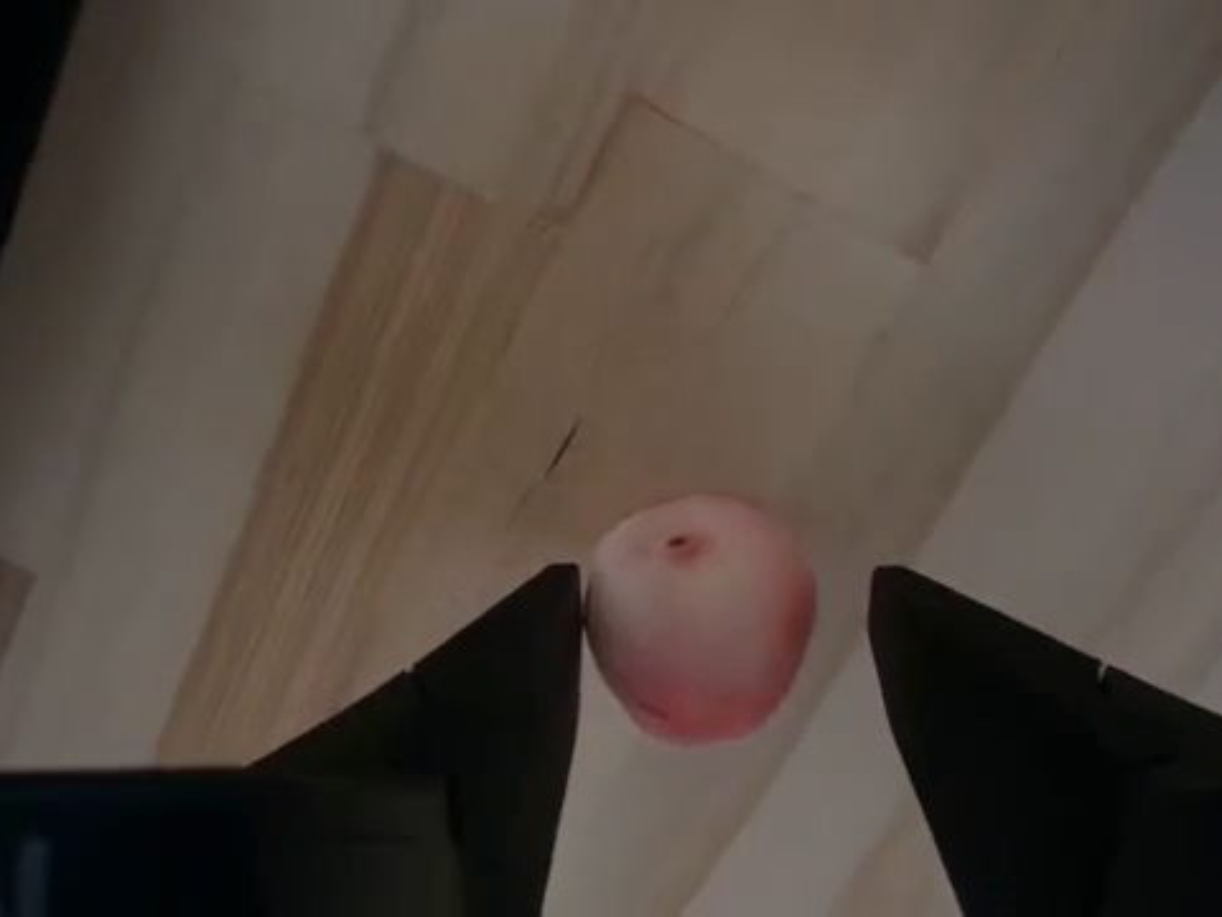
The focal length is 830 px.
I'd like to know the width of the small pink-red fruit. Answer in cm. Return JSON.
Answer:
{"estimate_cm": 2.7}
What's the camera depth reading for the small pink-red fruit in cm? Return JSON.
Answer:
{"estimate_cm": 9.5}
